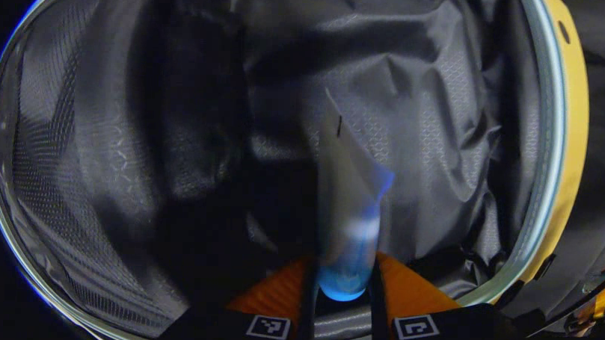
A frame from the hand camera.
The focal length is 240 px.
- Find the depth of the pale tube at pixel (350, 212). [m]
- 0.101 m
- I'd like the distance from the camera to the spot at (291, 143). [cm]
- 13.2 cm
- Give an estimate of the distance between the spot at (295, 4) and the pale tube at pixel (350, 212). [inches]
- 5.3 in
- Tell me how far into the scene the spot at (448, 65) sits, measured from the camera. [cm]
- 13.1 cm
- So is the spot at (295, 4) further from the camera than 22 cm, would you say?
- nope
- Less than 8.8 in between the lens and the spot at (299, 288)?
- yep
